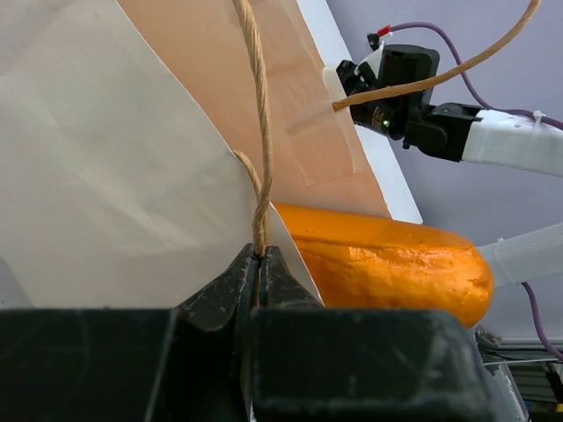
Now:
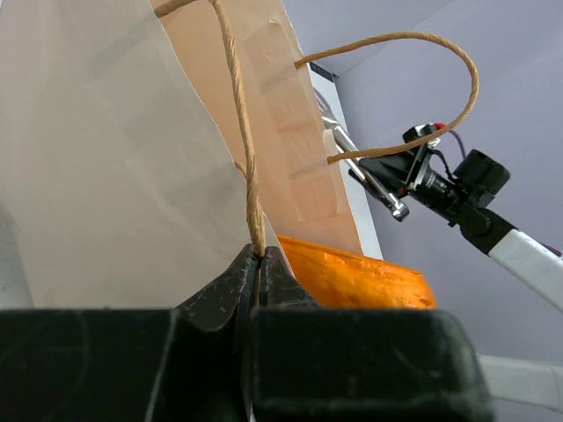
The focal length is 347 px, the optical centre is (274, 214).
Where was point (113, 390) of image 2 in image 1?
on the gripper
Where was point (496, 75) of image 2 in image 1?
out of view
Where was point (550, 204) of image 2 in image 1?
out of view
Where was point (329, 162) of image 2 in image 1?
[335, 109]
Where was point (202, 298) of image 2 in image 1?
on the gripper
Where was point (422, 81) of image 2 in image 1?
out of view
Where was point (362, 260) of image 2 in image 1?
[399, 248]
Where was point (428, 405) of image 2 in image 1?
on the gripper
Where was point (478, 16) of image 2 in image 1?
out of view
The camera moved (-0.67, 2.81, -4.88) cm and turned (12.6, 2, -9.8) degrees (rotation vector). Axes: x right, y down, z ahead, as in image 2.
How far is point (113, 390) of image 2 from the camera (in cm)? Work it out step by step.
In image 1: it moves with the camera, so can't triangulate
Estimated depth: about 2.9 cm
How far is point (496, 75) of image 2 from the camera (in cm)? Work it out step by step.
In image 1: out of view, so can't triangulate
Estimated depth: about 76.4 cm
